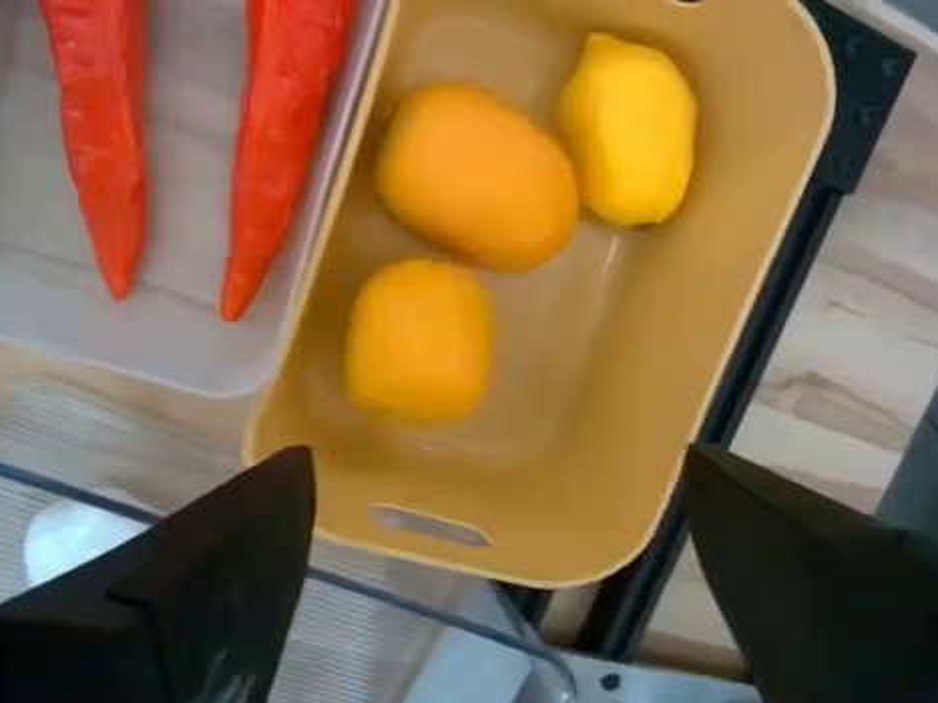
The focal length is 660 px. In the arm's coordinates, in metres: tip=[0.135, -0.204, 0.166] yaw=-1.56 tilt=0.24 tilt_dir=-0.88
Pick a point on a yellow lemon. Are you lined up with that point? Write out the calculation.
Yellow lemon: pixel (631, 129)
Where the gripper would land: (410, 350)
Offset right in the picture ≈ 0.080 m
Offset up in the picture ≈ 0.075 m
Picture right, in the arm's axes = (cos(yaw), sin(yaw)) = (cos(-1.56), sin(-1.56)) = (0.011, -1.000)
Picture up, in the arm's axes = (-sin(yaw), cos(yaw)) = (1.000, 0.011)
Move = offset right * picture right + offset up * picture up = 0.080 * (0.011, -1.000) + 0.075 * (1.000, 0.011) = (0.076, -0.079) m
New position = tip + move = (0.135, -0.204) + (0.076, -0.079) = (0.211, -0.283) m
Distance to move = sqrt(0.076^2 + (-0.079)^2) = 0.110 m
Lined up (within 0.02 m)? 0.110 >= 0.02, so no
